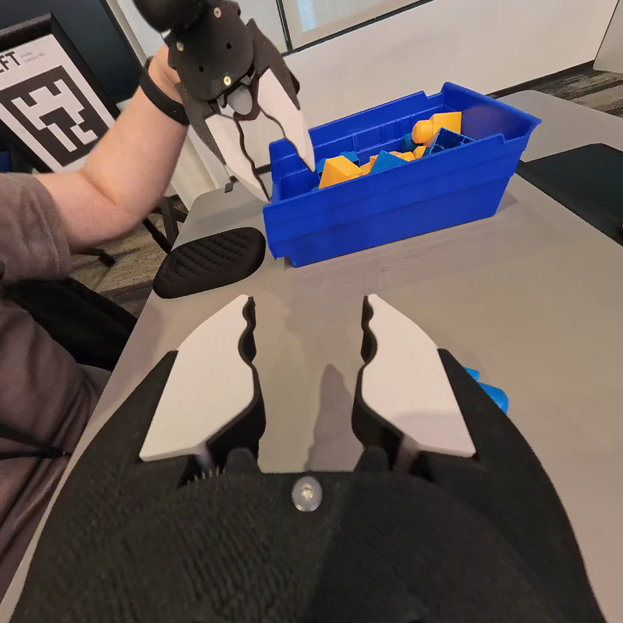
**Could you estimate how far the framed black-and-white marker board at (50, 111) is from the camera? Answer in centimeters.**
60.2 centimeters

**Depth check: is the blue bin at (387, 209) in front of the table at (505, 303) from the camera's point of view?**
No

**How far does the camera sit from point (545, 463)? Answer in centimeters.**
17.1 centimeters

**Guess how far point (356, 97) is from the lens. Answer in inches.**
90.2 inches

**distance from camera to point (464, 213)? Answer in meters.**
0.319 meters

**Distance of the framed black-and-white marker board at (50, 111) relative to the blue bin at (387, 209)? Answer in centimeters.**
82.5 centimeters

